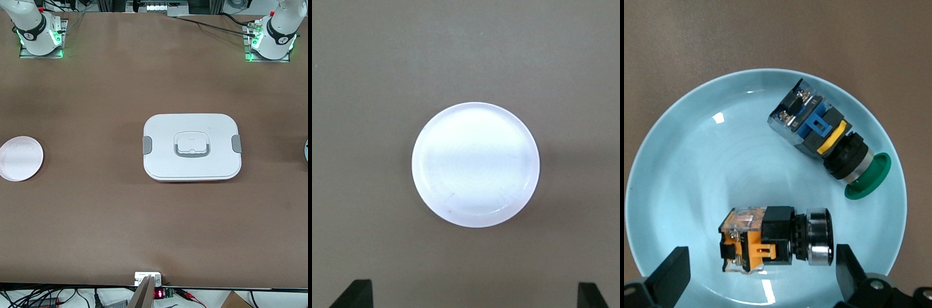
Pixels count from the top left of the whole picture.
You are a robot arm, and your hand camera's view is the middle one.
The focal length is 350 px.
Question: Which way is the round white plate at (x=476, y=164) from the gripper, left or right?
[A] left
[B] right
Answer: [A]

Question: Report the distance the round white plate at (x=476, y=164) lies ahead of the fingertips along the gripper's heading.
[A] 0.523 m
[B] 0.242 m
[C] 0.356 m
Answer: [C]

